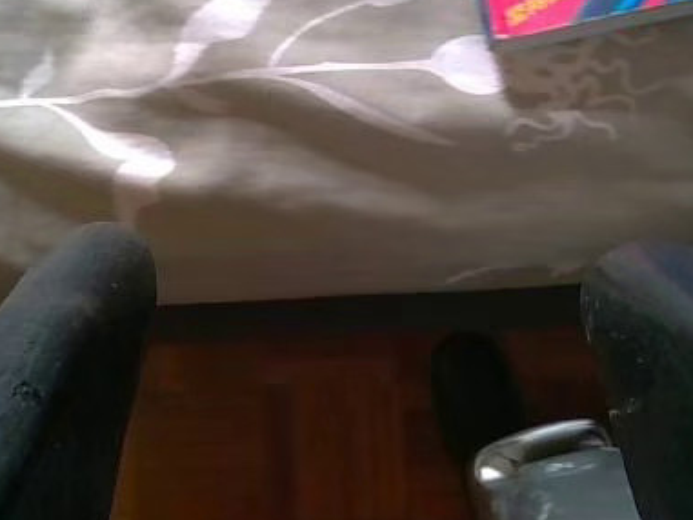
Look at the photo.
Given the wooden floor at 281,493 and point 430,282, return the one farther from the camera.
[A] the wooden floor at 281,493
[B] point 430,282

A

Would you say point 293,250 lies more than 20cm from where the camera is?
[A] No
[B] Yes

B

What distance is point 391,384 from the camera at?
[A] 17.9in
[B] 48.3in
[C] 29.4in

C

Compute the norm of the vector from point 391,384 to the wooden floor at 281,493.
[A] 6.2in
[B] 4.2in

A

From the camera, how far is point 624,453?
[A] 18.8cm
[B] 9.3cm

B

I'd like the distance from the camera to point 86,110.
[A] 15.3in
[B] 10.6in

B

